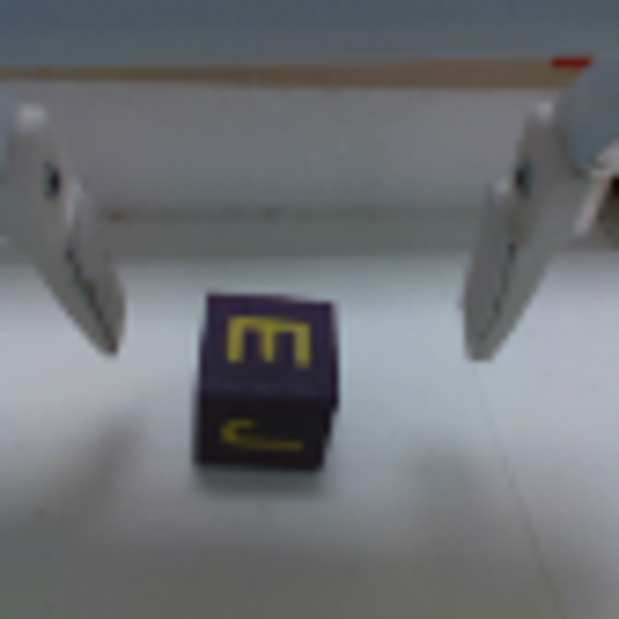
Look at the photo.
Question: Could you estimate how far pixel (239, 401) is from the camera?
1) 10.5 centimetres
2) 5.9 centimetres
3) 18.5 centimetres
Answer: 3) 18.5 centimetres

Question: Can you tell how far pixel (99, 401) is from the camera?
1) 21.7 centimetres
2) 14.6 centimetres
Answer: 1) 21.7 centimetres

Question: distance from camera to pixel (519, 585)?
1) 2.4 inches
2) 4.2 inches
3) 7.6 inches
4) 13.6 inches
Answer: 3) 7.6 inches

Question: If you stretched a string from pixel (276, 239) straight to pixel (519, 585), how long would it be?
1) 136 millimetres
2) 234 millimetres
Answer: 1) 136 millimetres

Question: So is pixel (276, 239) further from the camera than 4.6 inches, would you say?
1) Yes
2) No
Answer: 1) Yes

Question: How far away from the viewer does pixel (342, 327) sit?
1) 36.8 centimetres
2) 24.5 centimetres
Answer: 2) 24.5 centimetres

